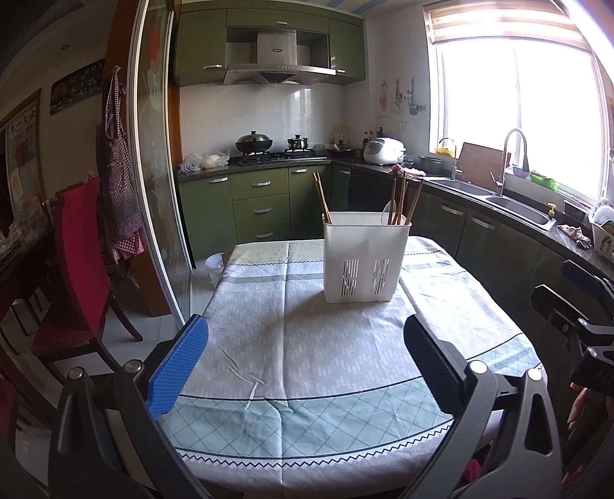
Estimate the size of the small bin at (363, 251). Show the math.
Physical size ~ 16.8 cm
Edges: (367, 212), (367, 301)
Apparent size = 301 - 212 = 89 px
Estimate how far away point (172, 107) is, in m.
1.438
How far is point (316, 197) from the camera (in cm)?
205.9
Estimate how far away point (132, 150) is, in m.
0.635
